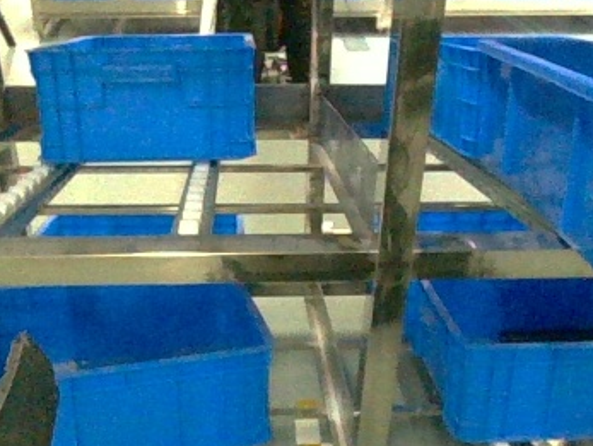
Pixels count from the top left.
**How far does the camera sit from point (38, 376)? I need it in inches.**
around 3.7 inches

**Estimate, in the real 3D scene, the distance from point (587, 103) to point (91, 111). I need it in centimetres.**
around 64.2 centimetres

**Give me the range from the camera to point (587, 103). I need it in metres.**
around 0.649 metres

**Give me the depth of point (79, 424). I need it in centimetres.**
around 91.0 centimetres

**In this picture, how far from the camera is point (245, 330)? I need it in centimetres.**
around 112.5 centimetres

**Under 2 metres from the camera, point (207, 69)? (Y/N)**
Y

